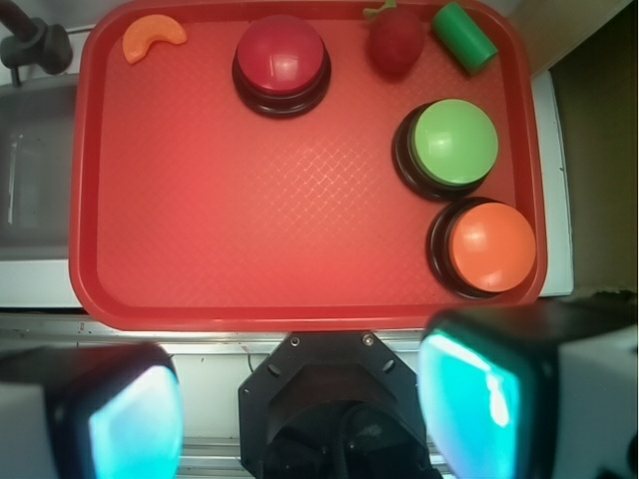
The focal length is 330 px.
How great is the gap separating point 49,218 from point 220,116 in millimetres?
180

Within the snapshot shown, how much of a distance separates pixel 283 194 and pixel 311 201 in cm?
2.5

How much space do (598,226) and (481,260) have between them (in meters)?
0.130

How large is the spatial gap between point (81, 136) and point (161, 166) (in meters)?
0.072

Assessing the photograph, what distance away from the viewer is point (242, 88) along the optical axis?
280mm

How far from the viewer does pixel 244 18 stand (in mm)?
294

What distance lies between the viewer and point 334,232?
290 millimetres

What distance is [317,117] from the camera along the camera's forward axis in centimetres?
29.5

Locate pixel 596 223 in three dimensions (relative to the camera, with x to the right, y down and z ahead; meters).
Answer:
(0.263, -0.019, 0.274)

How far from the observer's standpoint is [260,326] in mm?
269

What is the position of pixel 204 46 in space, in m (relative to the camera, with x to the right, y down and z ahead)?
(-0.092, -0.183, 0.294)

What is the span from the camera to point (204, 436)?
10.98 inches

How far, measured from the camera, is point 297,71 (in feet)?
0.858

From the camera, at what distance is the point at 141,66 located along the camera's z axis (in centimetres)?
29.1

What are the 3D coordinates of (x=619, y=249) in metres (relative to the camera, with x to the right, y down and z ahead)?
(0.268, 0.005, 0.253)

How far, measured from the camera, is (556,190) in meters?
0.302

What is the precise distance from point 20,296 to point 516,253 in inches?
16.94

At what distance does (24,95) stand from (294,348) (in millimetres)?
348
